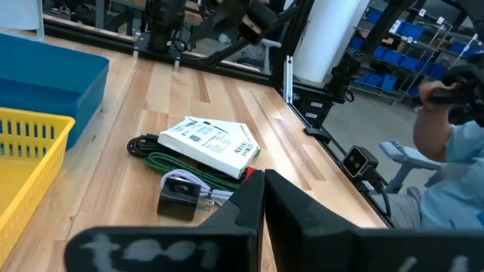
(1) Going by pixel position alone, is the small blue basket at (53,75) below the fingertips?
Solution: No.
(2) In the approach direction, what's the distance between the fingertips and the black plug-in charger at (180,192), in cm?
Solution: Something like 12.2 cm.
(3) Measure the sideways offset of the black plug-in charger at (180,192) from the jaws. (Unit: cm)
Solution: Should be 7.6 cm left.
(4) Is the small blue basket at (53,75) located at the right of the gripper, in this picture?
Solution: no
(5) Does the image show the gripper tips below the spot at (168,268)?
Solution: No.
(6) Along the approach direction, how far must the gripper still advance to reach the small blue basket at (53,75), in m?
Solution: 0.307 m more.
